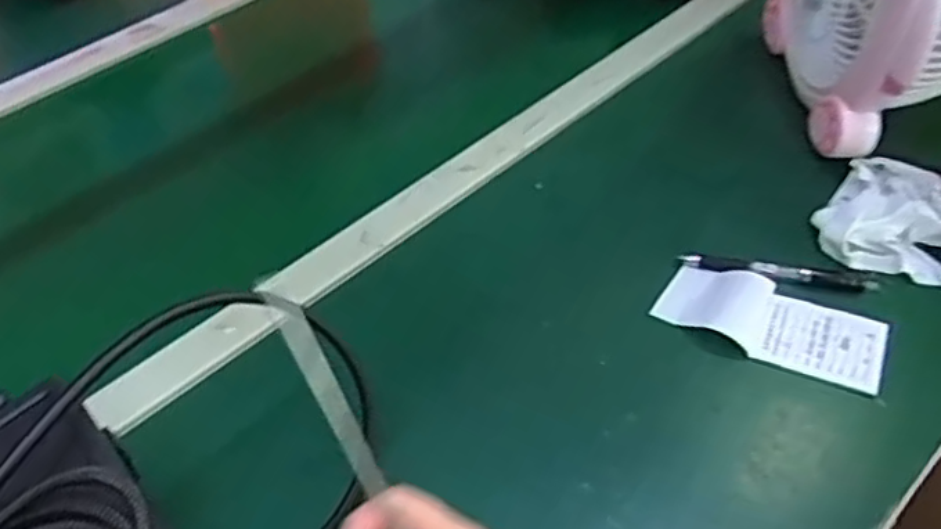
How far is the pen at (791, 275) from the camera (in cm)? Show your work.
Opposite edges: (678, 262), (879, 284)
Real size parallel to the image plane: about 15.3 cm
Apparent size = sqrt((879 - 678)^2 + (284 - 262)^2) = 202 px
Focal length: about 850 px
Distance = focal length * real size / apparent size = 850 * 15.3 / 202 = 64.4 cm
